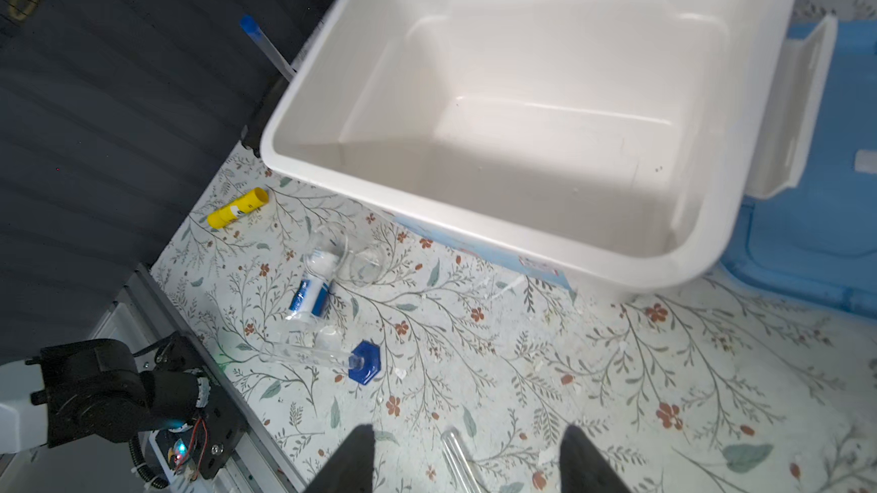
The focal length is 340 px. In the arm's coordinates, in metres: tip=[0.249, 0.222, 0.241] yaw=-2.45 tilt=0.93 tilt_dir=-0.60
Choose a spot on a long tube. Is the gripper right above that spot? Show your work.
Long tube: pixel (472, 488)
Where the gripper would land: (556, 419)
Gap right in the picture ~ -0.078 m
Gap up in the picture ~ -0.052 m
Picture right, in the arm's axes = (cos(yaw), sin(yaw)) = (cos(-2.45), sin(-2.45)) = (-0.770, -0.638)
Picture up, in the arm's axes = (-sin(yaw), cos(yaw)) = (0.638, -0.770)
Move = gap right * picture right + gap up * picture up = -0.078 * (-0.770, -0.638) + (-0.052) * (0.638, -0.770) = (0.027, 0.090) m
Goal = tip + move = (0.249, 0.222) + (0.027, 0.090) = (0.276, 0.312) m
Length of the move = sqrt(0.027**2 + 0.090**2) = 0.094 m
Lined up (within 0.02 m)? 0.094 >= 0.02, so no
